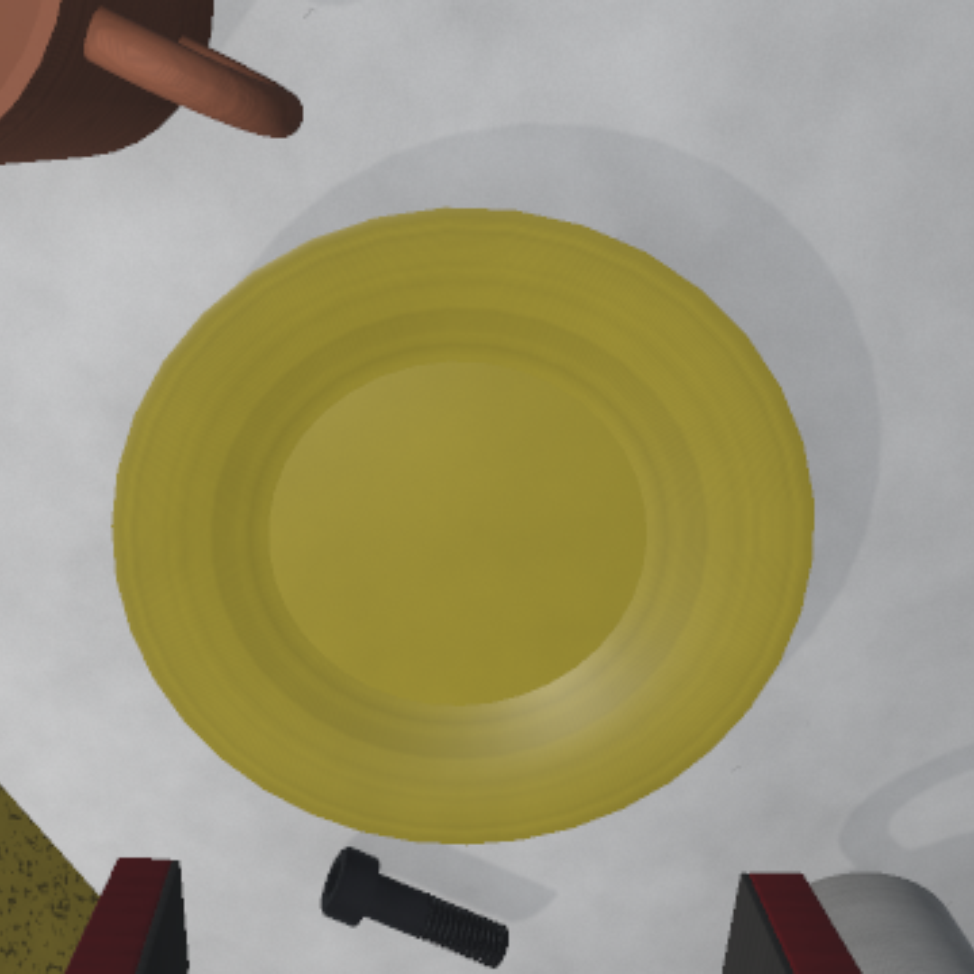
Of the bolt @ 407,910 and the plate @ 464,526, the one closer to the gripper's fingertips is the plate.
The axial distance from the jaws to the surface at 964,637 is fifteen centimetres.
